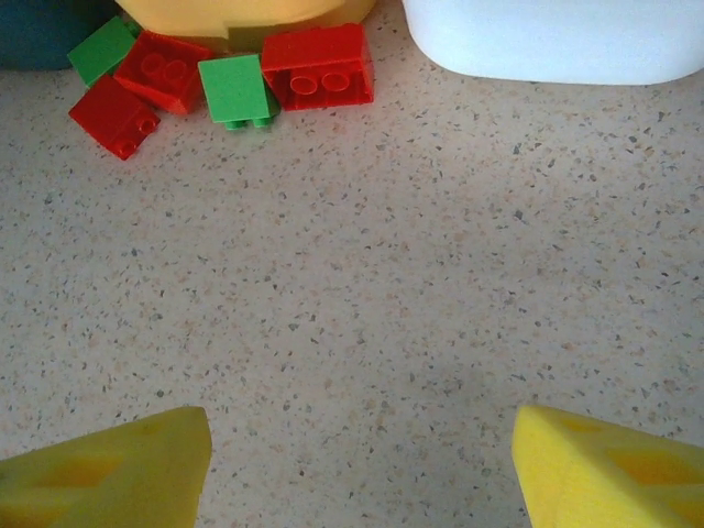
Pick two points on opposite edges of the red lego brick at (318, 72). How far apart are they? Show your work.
True span: about 3.5 cm
Edges: (312, 30), (323, 106)
Apparent span = sqrt((323 - 312)^2 + (106 - 30)^2) = 77 px
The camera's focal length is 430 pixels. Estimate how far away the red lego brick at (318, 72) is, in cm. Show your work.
Distance = focal length * true span / apparent span = 430 * 3.5 / 77 = 19.5 cm
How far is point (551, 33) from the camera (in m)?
0.159
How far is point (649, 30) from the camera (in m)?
0.149
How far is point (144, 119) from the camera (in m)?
0.230
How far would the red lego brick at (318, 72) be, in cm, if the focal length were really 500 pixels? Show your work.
Distance = focal length * true span / apparent span = 500 * 3.5 / 77 = 22.7 cm
